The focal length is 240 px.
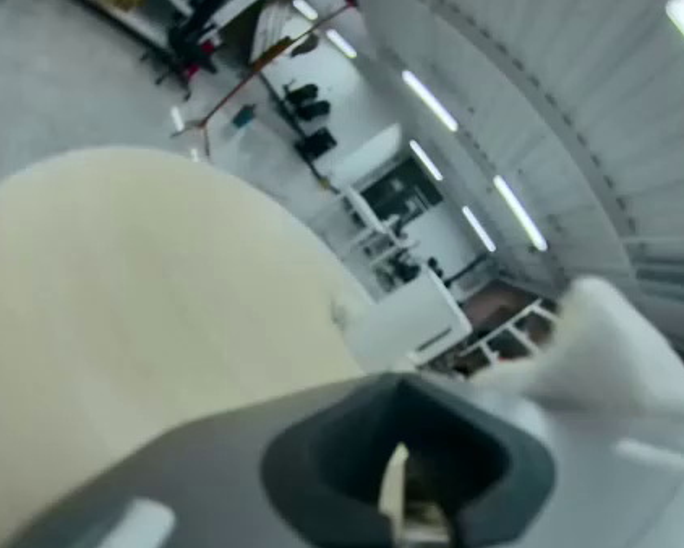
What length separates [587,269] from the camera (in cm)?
236.1

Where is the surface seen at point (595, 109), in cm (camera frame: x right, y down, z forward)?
(205.0, -138.4, 106.3)

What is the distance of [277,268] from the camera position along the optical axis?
0.507 meters

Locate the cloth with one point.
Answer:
(615, 347)

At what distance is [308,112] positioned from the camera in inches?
175.43

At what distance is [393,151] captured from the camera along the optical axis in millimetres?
4491

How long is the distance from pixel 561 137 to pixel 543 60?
75.5 cm

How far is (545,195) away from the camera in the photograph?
2.445m

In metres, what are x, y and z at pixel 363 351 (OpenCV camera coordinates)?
(0.044, 0.168, 0.523)

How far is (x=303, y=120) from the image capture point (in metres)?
4.544

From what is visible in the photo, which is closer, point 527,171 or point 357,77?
point 527,171

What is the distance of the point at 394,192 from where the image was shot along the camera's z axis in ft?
15.110

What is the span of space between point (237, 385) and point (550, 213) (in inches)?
153.62

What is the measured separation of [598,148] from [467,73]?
194.7cm

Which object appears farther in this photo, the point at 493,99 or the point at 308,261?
the point at 493,99

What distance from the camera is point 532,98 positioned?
1.507m

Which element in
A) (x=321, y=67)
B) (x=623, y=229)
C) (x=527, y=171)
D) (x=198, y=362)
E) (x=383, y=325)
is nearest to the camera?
(x=198, y=362)

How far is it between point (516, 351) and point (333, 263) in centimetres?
291.3
